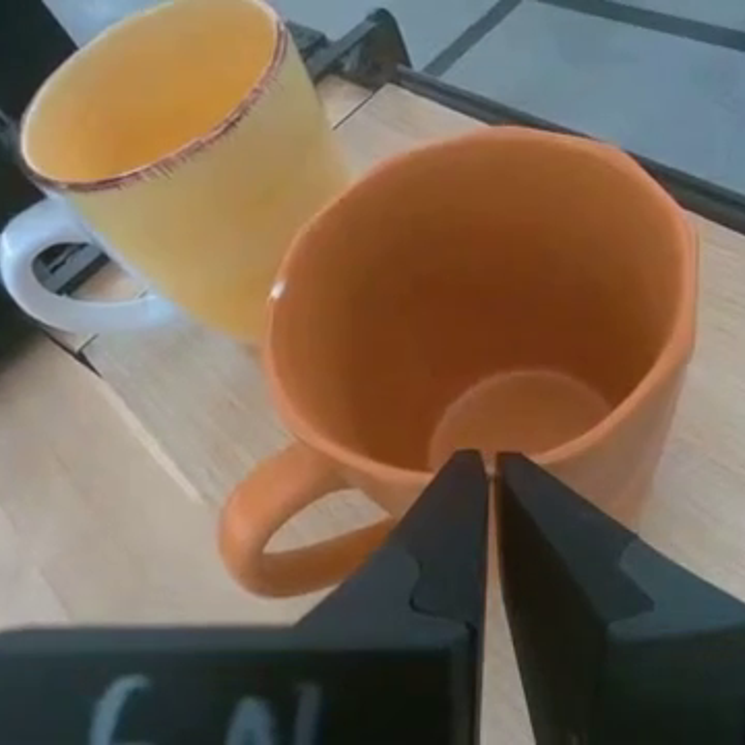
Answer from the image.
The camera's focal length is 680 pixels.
Operator: Tool tip moves 150 mm along its heading. Still short of the mug at (483, 301) afterwards? Answer yes or no.
Robot: No.
